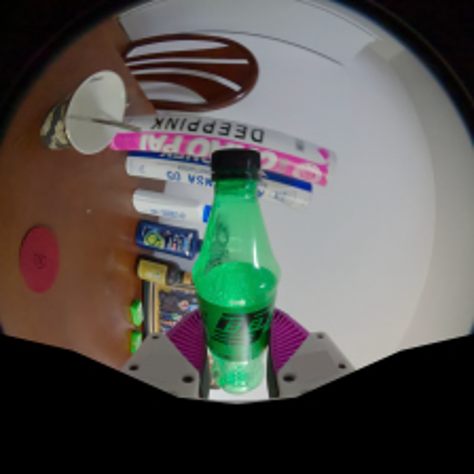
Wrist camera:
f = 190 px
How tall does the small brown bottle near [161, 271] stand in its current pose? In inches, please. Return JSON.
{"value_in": 6.3}
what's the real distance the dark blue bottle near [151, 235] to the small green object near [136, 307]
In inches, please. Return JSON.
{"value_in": 9.2}
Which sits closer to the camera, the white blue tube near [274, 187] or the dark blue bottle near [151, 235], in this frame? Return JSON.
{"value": "white blue tube"}
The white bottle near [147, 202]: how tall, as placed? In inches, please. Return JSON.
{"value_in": 7.3}
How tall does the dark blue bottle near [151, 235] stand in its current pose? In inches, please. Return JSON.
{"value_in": 6.7}
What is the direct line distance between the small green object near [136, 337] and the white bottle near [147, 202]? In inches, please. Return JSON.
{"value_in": 17.0}
